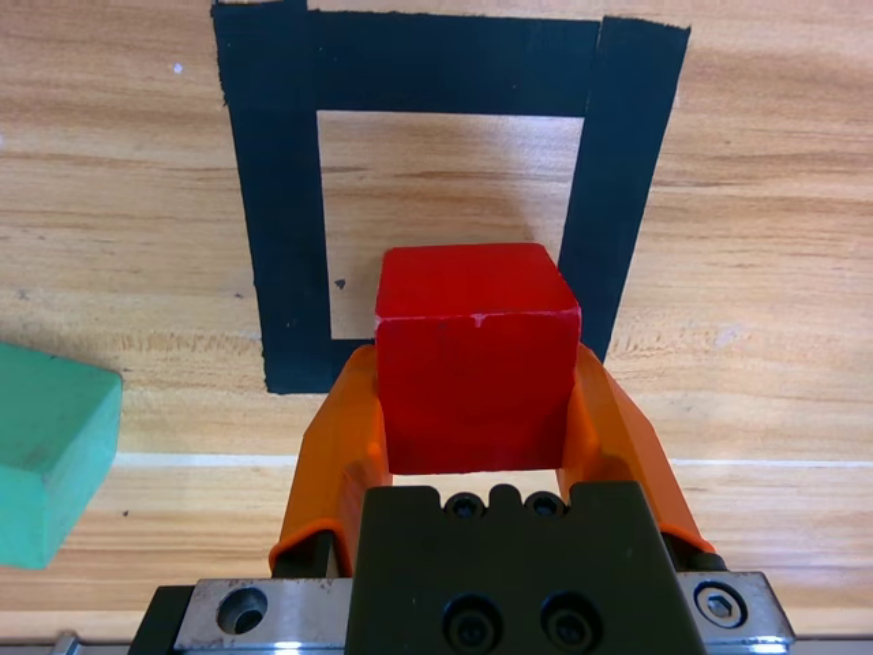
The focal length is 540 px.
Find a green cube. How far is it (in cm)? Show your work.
Position in the image: (59, 403)
Opposite edges: (60, 359), (60, 545)
Apparent span = 545 − 359 = 186 px
Physical span ≈ 5.2 cm
Distance from the camera = focal length × physical span / apparent span = 540 × 5.2 / 186 = 15.1 cm
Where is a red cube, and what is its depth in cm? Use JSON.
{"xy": [478, 321], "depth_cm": 10.5}
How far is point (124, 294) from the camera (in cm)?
14.6
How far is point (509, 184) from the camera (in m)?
0.133
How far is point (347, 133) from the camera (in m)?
0.125
